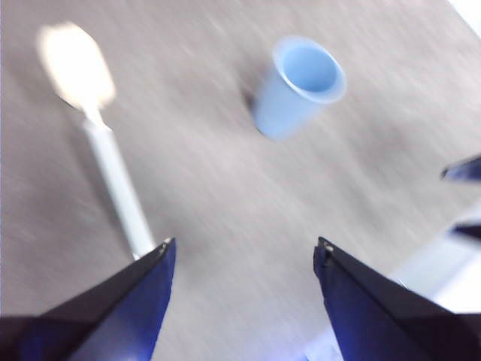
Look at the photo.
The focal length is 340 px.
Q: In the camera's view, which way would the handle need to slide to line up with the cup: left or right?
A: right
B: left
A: A
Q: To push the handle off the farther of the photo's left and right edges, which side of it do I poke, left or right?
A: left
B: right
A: A
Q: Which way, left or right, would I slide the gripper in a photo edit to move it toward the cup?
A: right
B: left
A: A
